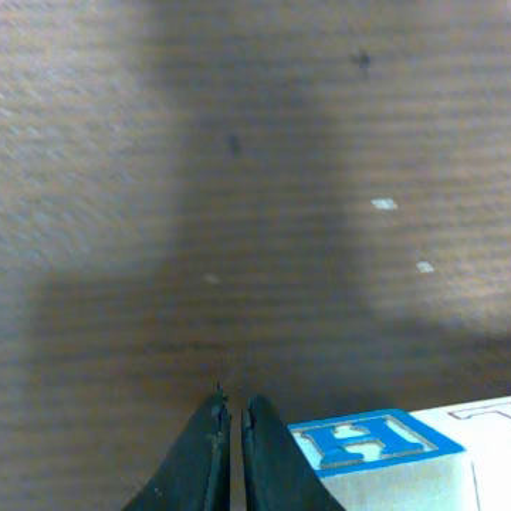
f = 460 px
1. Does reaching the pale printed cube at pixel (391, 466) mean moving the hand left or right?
right
